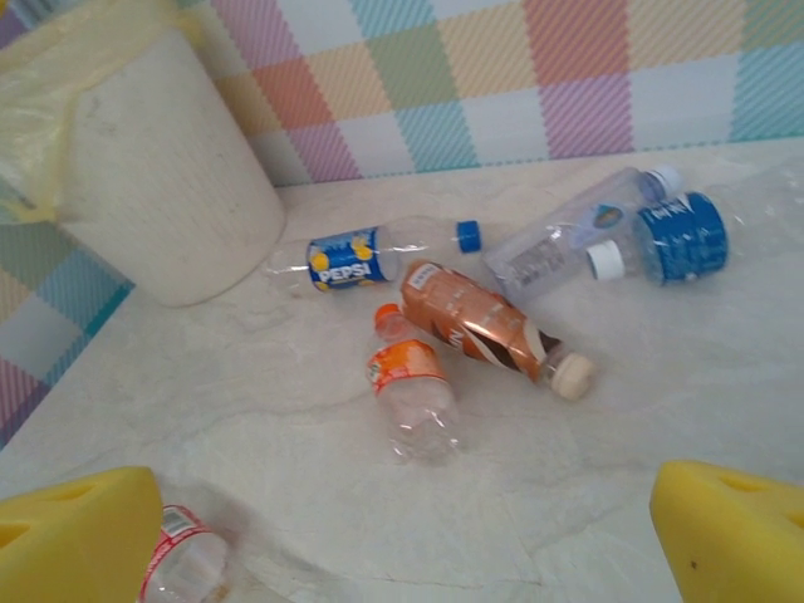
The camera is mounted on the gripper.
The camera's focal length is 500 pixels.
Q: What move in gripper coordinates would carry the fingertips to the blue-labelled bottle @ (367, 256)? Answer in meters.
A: You'd move 0.031 m left, 0.098 m down and 0.380 m forward.
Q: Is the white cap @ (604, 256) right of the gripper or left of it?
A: Right!
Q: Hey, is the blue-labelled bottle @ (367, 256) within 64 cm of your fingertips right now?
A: yes
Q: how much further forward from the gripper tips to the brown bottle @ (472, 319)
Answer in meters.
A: Roughly 0.265 m ahead of the tips.
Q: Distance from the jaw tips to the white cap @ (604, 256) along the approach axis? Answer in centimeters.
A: Around 28.9 cm forward.
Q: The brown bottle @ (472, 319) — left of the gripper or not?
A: no
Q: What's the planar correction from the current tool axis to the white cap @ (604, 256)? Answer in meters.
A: Aligning the claw with the white cap @ (604, 256) in gripper coordinates takes 0.158 m right and 0.063 m down.
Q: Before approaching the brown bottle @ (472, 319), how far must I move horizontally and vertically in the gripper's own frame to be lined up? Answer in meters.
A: The alignment correction needed for the brown bottle @ (472, 319) in gripper coordinates is 0.056 m right and 0.105 m down.
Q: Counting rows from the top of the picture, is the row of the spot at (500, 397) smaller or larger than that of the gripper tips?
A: The row number is smaller for the spot at (500, 397).
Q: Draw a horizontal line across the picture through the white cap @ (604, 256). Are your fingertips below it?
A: Yes.
